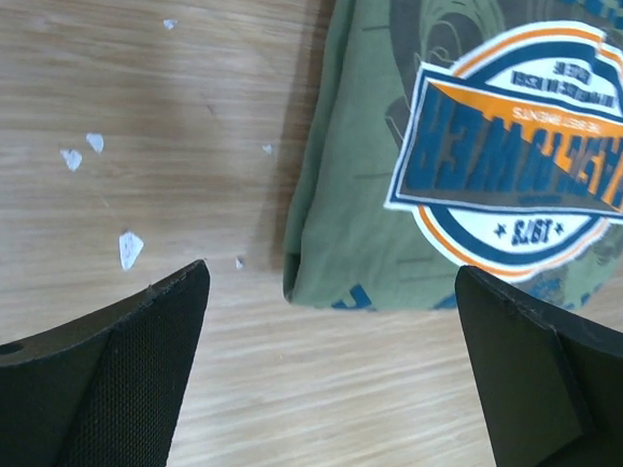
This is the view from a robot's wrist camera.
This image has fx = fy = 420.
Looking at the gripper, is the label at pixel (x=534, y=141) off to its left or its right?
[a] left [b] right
[b]
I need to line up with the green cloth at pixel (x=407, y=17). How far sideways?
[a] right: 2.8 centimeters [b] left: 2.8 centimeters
[a]
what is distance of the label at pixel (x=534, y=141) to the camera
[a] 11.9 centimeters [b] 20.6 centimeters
[b]
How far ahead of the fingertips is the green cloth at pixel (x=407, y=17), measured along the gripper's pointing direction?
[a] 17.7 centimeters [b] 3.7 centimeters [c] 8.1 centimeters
[c]
